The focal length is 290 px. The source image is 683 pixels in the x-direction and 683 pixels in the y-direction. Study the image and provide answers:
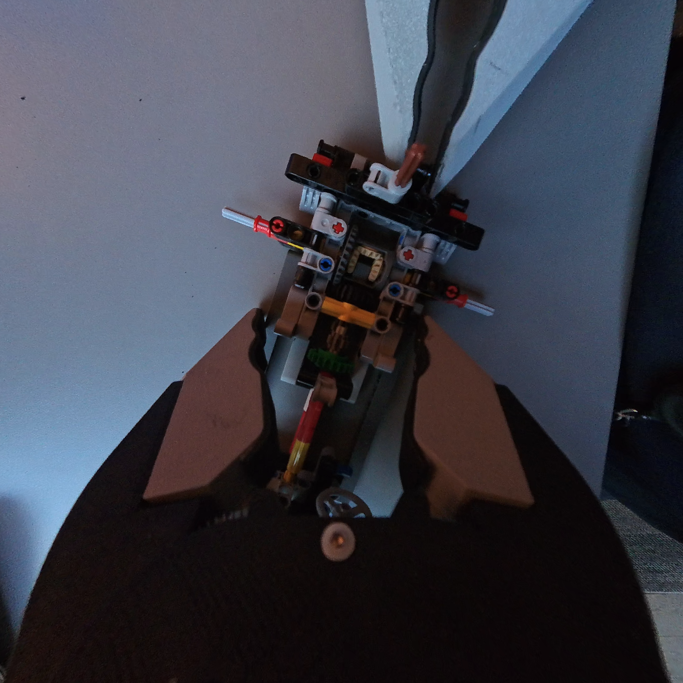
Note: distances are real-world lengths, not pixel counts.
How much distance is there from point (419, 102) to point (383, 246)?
54 mm

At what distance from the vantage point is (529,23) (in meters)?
0.084

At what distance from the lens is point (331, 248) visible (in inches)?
5.10

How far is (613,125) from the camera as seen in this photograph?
0.466 ft

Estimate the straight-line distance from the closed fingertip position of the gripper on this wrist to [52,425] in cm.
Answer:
17.1

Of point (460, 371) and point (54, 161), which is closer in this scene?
point (460, 371)

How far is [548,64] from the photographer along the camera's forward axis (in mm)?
139

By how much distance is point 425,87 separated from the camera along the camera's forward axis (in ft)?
0.458

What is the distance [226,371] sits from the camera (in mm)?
94

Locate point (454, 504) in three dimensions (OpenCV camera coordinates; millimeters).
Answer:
(25, 36, 64)

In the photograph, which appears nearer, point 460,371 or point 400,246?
point 460,371

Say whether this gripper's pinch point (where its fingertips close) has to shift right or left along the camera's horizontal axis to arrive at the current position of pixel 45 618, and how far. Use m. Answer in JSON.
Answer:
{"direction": "left", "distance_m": 0.046}

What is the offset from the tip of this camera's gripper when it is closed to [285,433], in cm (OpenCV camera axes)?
(-3.1, 6.7, 0.8)

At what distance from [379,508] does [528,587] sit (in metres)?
0.135

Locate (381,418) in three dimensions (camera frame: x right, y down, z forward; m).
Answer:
(0.022, 0.043, 0.159)

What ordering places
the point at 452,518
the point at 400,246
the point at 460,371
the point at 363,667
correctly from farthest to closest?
the point at 400,246, the point at 460,371, the point at 452,518, the point at 363,667

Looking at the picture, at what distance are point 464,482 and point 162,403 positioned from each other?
0.267ft

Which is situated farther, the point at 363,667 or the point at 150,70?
the point at 150,70

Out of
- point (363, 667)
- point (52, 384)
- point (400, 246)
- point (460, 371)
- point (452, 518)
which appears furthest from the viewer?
point (52, 384)

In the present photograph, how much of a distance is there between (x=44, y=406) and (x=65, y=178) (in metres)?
0.120

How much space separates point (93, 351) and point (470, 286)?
0.204m

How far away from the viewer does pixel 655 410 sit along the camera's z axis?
14.1 cm

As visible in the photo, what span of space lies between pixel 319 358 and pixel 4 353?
17.3cm

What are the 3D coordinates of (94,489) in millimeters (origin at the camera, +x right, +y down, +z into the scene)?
(-53, 32, 61)

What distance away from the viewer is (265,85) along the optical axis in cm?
13.9

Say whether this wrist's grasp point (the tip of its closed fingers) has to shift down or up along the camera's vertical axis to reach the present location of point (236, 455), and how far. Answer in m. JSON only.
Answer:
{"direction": "down", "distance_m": 0.042}

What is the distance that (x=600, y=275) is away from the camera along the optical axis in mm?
151
